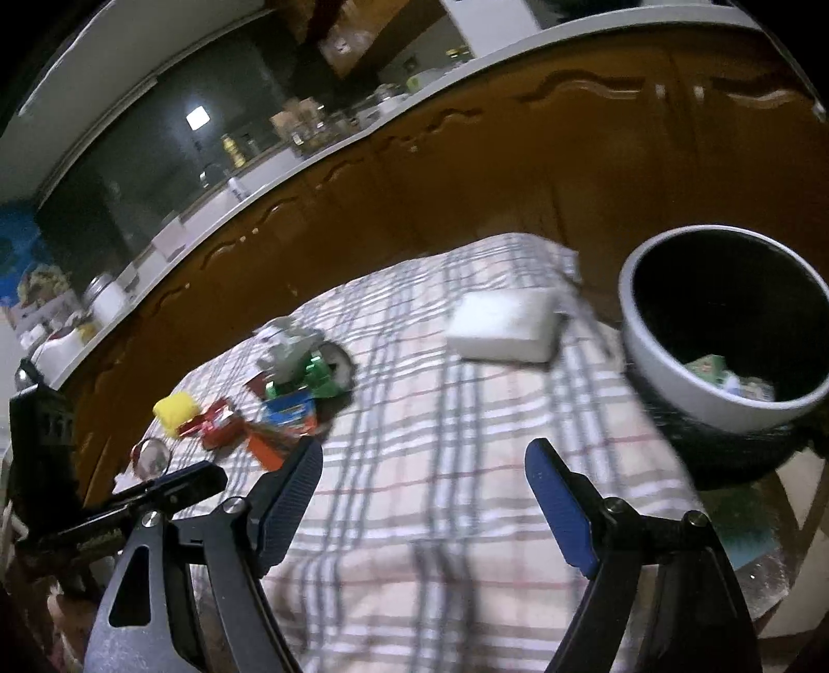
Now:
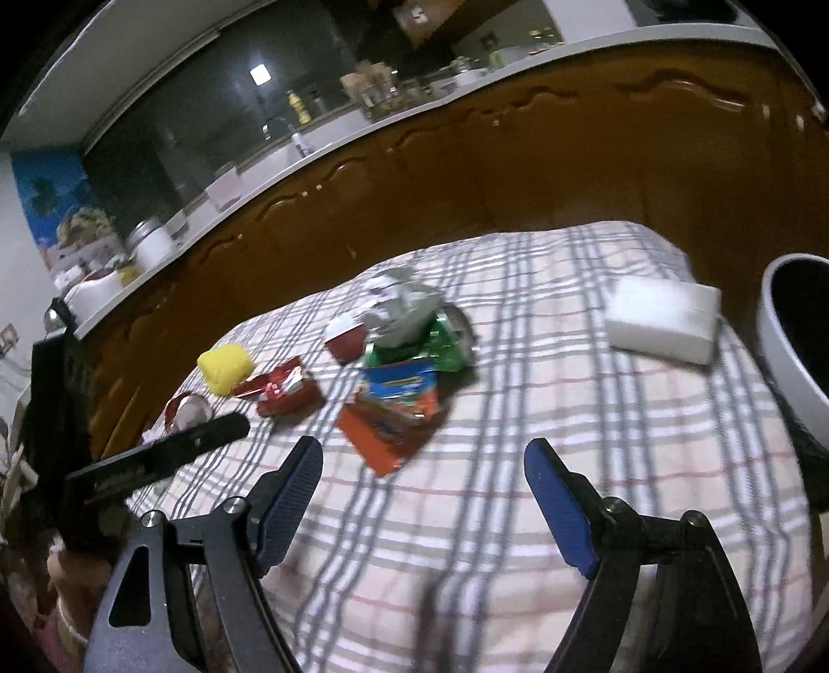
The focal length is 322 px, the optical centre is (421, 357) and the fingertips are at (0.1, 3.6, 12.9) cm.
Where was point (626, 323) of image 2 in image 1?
[461, 337]
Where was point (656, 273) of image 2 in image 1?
[514, 283]
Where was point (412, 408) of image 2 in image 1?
[300, 429]
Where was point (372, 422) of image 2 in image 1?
[273, 443]
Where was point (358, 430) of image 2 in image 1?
[265, 452]
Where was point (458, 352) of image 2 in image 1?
[333, 381]
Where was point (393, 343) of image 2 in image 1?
[285, 379]
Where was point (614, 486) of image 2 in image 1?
[441, 479]
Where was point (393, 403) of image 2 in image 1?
[286, 427]
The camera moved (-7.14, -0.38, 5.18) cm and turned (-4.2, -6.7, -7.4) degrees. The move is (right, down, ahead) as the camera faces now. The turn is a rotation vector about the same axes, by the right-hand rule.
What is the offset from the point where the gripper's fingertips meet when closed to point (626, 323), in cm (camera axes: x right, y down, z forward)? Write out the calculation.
Match in image 1: (461, 337)
Lens distortion: too large to triangulate
Estimated depth ≈ 17.3 cm
Right of the camera ≈ 13.0 cm
Down from the camera ≈ -2.1 cm
Offset = (right, down, depth) − fingertips = (13.0, -2.1, 17.3) − (0.1, 3.6, 12.9) = (12.9, -5.7, 4.4) cm
Is that point where the fingertips would close? no
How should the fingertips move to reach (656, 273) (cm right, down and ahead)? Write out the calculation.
Match in image 1: (514, 283)
Lens distortion: too large to triangulate
Estimated depth ≈ 20.9 cm
Right of the camera ≈ 19.8 cm
Down from the camera ≈ -7.0 cm
Offset = (right, down, depth) − fingertips = (19.8, -7.0, 20.9) − (0.1, 3.6, 12.9) = (19.7, -10.6, 8.0) cm
Is that point where the fingertips would close? no
